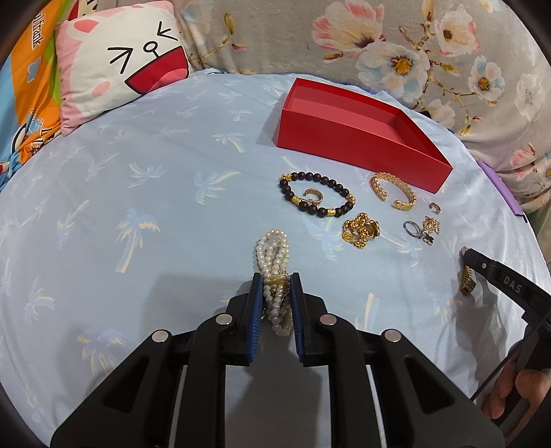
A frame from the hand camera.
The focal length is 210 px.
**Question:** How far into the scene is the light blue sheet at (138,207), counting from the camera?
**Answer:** 15.4 cm

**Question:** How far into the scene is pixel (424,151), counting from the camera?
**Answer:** 27.8 cm

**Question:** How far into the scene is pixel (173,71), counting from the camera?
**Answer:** 36.9 cm

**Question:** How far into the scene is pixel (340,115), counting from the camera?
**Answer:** 36.4 cm

